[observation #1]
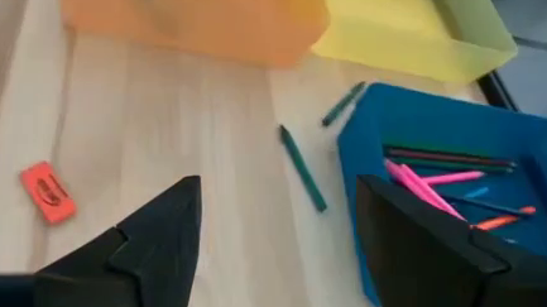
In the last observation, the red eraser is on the left.
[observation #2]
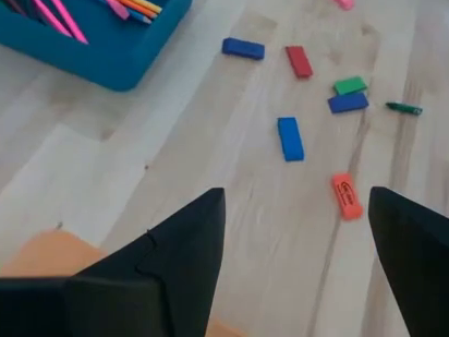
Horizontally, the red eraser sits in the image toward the right.
